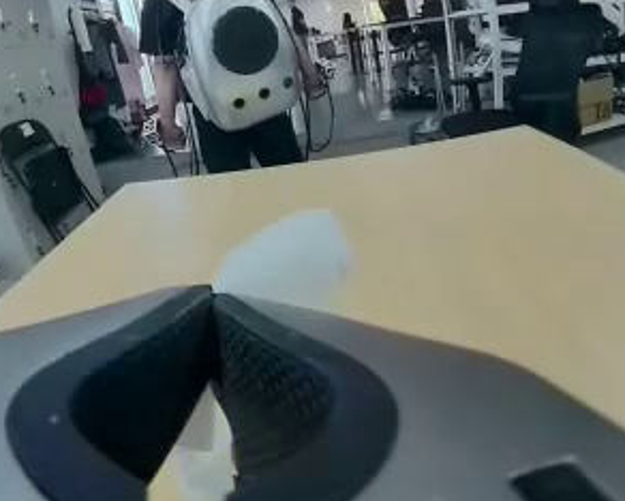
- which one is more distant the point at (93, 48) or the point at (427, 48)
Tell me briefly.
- The point at (427, 48), I'd say.
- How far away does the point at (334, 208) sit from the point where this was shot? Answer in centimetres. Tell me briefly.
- 53.8 centimetres.
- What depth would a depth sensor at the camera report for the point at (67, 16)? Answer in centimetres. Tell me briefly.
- Looks like 177.6 centimetres.
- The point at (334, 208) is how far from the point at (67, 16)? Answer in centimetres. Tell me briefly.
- Somewhere around 311.3 centimetres.
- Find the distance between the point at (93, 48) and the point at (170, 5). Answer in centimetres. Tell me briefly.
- Just about 208.9 centimetres.
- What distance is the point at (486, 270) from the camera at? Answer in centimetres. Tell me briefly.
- Close to 38.8 centimetres.
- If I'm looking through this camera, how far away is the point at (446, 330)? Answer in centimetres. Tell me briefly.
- 33.8 centimetres.
